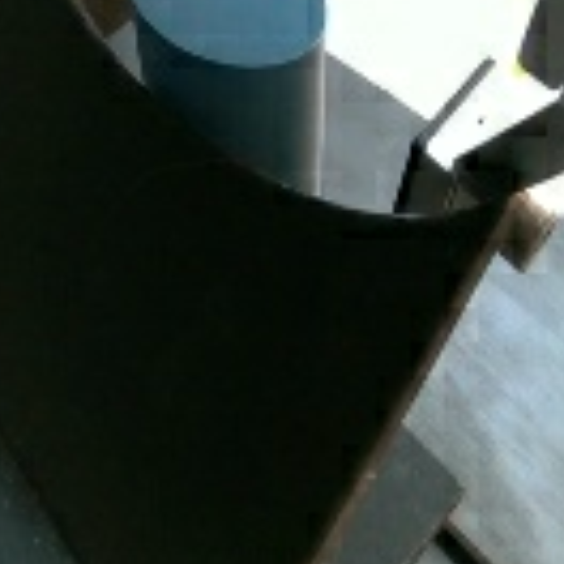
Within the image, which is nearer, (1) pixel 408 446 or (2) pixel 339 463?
(2) pixel 339 463

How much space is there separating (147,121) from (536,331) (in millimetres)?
308

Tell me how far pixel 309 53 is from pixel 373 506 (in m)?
0.101

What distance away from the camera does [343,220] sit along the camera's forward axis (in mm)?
103

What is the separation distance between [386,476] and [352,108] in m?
0.320

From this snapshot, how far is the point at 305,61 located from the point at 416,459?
0.104 m

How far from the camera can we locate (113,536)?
0.365 feet

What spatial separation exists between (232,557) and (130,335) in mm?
34

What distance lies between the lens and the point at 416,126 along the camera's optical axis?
47.5 centimetres

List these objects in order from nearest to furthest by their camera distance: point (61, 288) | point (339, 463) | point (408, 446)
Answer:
point (339, 463) → point (61, 288) → point (408, 446)

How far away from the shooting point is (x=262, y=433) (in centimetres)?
10.4

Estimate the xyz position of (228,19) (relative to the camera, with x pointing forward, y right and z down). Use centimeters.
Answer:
(11.8, -1.0, -3.5)

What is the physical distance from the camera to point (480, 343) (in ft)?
1.210

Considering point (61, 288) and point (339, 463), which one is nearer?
point (339, 463)

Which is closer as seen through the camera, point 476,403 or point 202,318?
point 202,318

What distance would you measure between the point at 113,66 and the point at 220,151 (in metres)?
0.029

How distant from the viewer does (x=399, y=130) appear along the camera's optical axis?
1.541ft

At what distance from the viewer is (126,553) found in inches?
4.32

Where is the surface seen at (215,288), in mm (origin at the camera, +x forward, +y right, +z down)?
(110, -11, 1)

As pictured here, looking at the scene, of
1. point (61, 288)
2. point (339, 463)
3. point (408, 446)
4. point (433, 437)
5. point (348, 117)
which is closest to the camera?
point (339, 463)

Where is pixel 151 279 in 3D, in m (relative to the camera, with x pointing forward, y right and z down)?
(0.115, -0.023, 0.000)

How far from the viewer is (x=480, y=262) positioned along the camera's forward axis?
0.096m

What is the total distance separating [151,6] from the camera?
0.119 meters
